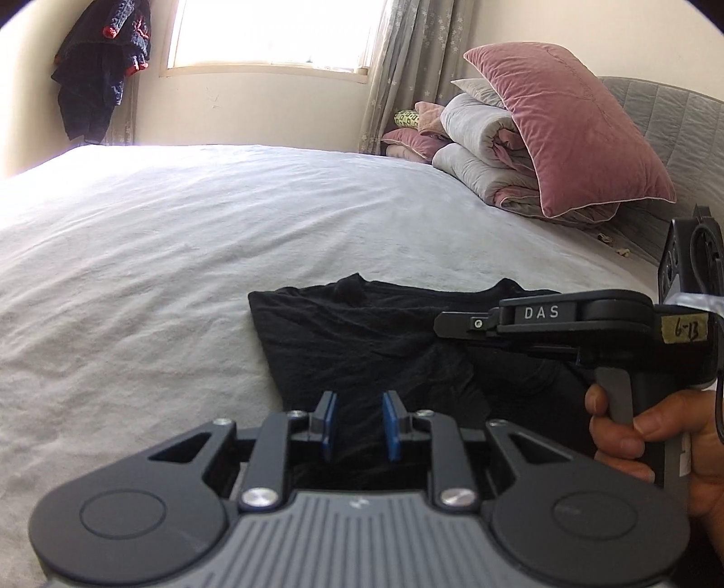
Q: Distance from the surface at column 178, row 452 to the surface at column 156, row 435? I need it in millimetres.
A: 85mm.
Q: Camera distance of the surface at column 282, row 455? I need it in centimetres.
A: 7.5cm.
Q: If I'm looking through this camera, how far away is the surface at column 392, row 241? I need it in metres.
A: 0.414m.
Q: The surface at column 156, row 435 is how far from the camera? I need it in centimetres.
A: 13.9cm.
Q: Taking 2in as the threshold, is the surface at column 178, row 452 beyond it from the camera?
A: Yes.
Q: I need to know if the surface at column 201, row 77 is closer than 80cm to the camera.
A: No.
